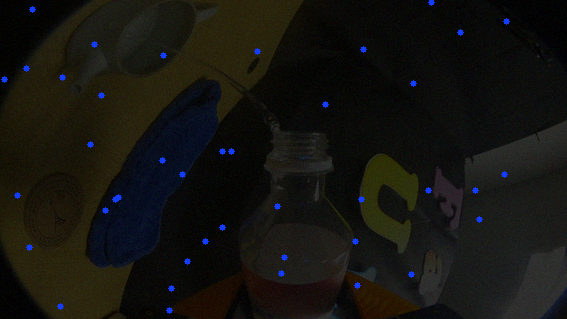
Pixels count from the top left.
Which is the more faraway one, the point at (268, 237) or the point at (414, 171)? the point at (414, 171)
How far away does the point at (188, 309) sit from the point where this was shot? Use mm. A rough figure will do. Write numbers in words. sixty-six millimetres
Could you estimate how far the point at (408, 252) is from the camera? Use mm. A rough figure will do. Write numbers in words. five hundred ninety-two millimetres
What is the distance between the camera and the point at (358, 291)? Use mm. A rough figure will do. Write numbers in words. eighty-four millimetres
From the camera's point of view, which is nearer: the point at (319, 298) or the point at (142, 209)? the point at (319, 298)
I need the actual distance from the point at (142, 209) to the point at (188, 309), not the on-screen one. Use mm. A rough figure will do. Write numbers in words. two hundred forty-two millimetres
